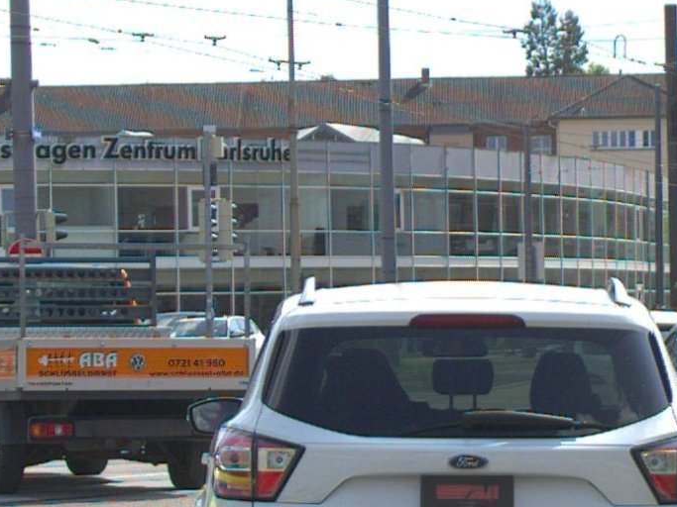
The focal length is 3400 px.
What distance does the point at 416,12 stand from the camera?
3084 inches

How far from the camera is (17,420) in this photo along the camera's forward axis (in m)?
29.2

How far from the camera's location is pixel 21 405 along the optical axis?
29.0 metres

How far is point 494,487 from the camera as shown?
1013 cm

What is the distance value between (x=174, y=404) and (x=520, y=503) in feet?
62.0

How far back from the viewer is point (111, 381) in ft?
88.0

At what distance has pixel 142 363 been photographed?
26949 millimetres

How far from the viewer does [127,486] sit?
2871cm

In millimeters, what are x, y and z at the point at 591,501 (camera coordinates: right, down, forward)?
(754, 737, 10116)

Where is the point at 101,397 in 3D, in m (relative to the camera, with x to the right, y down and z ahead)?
(-1.88, 1.13, 26.85)

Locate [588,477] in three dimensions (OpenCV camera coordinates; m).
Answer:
(0.74, 0.66, 10.10)

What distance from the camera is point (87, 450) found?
93.5 ft

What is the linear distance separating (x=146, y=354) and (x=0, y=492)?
187 centimetres

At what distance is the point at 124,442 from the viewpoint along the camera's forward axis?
2716 centimetres
